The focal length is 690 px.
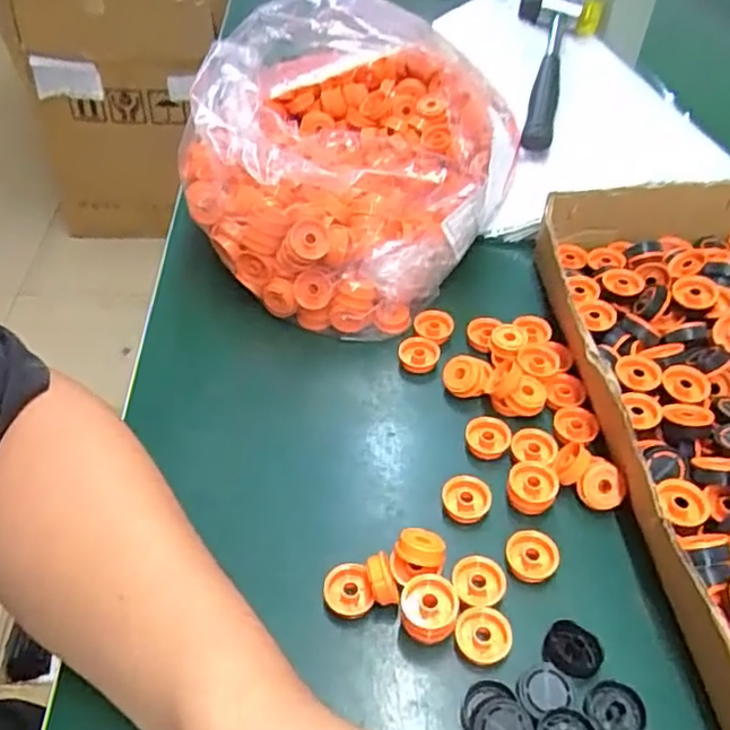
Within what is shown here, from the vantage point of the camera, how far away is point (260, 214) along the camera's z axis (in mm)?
441

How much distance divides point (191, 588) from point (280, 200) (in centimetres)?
27.9

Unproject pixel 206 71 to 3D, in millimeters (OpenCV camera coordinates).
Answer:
(-99, -183, 434)

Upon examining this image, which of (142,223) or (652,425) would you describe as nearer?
(652,425)

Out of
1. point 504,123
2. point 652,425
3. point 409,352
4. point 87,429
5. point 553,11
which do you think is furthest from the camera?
point 553,11

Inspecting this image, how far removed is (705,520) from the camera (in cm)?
33.3

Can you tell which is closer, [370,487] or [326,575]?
[326,575]

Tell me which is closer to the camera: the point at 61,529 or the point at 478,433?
the point at 61,529

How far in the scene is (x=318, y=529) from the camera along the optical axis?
0.372 m

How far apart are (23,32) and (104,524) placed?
171.7cm

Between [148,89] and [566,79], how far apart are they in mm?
1262

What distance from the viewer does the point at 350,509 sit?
1.247 ft

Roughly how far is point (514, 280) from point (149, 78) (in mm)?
1350

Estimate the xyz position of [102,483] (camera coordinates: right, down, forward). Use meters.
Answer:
(-0.116, 0.052, 0.307)

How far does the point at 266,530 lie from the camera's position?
1.219 ft

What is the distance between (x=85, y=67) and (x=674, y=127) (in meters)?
1.351

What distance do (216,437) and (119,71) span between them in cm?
146.8

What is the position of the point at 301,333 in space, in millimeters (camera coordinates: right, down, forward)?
(-44, -21, 477)

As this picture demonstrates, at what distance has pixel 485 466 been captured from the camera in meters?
0.400

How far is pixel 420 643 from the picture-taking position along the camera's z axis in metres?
0.328

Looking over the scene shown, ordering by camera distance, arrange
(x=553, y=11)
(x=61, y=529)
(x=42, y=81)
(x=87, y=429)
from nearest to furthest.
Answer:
(x=61, y=529) < (x=87, y=429) < (x=553, y=11) < (x=42, y=81)

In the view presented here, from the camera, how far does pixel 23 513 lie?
0.999 ft

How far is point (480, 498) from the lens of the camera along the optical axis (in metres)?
0.375
